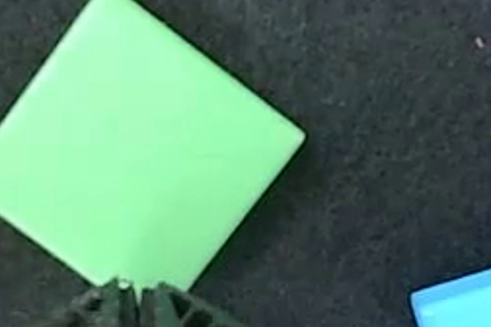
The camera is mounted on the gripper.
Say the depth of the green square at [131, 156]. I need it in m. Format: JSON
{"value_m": 0.123}
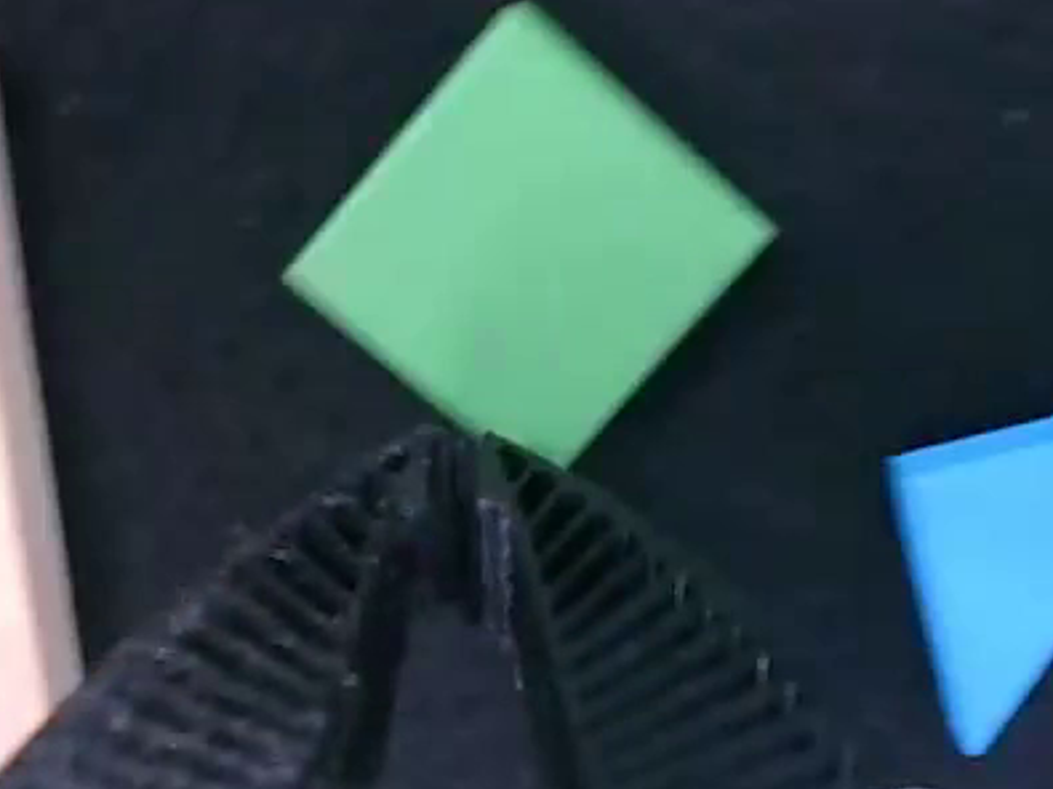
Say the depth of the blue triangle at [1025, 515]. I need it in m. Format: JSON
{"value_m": 0.127}
